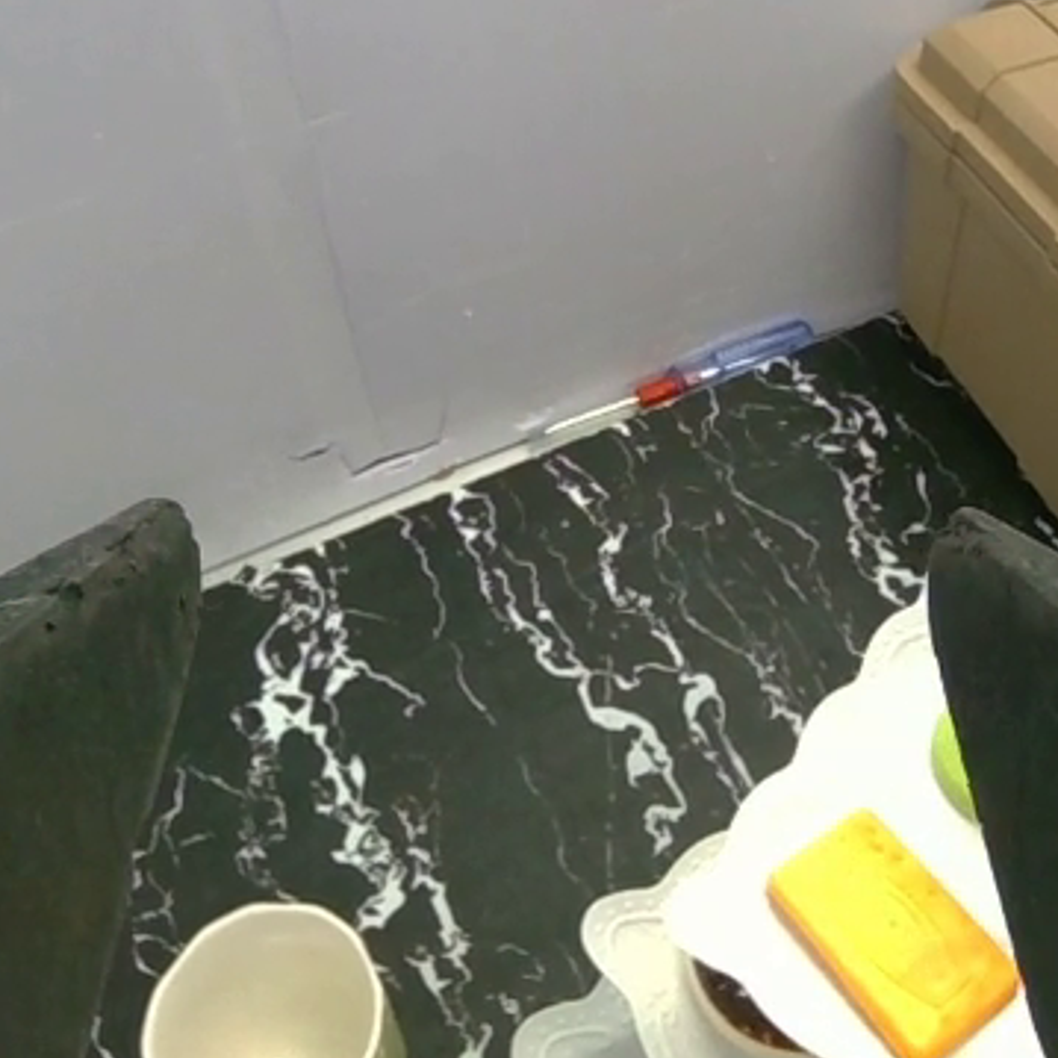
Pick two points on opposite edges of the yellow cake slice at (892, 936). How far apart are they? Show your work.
Physical size: about 3.6 cm
Edge pixels: (838, 983), (946, 891)
Size in pixels = sqrt((946 - 838)^2 + (983 - 891)^2) = 142 px
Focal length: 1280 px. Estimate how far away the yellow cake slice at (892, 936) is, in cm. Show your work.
Distance from the camera = focal length * physical size / size in pixels = 1280 * 3.6 / 142 = 32.5 cm
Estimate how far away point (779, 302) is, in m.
0.806
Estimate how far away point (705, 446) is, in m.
0.753
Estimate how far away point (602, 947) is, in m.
0.425
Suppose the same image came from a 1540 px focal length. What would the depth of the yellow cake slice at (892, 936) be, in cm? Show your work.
Distance from the camera = focal length * physical size / size in pixels = 1540 * 3.6 / 142 = 39.0 cm
